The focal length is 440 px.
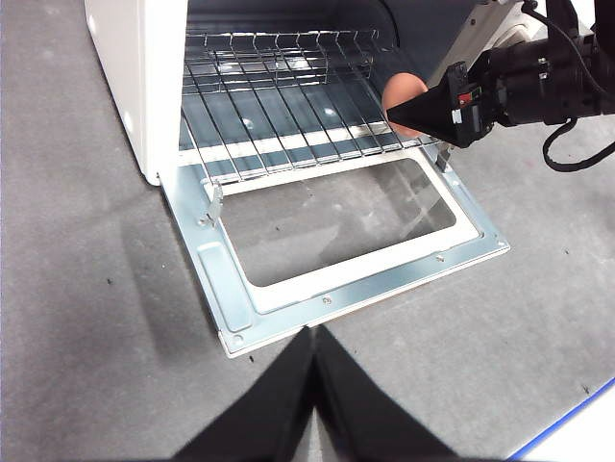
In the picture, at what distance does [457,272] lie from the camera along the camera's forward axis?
1.480 ft

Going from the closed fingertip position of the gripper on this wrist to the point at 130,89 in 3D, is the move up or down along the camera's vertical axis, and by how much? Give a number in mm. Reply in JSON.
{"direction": "up", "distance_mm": 133}

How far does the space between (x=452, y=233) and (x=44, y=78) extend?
420 mm

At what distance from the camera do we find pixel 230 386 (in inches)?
12.76

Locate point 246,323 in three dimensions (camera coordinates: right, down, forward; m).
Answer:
(-0.049, 0.066, 0.313)

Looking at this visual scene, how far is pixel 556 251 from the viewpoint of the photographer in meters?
0.515

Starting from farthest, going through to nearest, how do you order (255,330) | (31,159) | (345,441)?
(31,159) > (255,330) > (345,441)

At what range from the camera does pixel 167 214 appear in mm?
384

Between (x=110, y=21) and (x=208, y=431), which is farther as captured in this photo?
(x=110, y=21)

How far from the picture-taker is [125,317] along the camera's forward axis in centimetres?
32.7

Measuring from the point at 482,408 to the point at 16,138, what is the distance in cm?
46.4

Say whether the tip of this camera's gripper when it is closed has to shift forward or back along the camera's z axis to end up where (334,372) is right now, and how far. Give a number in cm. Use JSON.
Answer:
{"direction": "back", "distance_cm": 3.3}

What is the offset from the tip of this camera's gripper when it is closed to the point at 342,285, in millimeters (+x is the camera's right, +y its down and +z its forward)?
(22, 14, 230)

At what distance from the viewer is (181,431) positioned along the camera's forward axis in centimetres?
29.9

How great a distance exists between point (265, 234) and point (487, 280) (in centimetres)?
23.8

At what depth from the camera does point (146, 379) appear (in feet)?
1.015

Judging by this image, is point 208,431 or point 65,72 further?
point 65,72

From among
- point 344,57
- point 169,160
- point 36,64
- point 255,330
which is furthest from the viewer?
point 344,57

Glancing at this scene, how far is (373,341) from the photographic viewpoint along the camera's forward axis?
1.246ft

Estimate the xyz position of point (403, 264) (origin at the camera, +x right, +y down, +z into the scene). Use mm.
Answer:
(77, 29, 382)

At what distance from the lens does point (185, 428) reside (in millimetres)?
301

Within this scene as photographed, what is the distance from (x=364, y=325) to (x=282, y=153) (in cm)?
17.5

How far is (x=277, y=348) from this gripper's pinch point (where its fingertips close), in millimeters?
239

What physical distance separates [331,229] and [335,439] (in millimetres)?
353

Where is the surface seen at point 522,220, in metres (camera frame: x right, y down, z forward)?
(0.249, -0.013, 0.526)

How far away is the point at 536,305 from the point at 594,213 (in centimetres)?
20.7
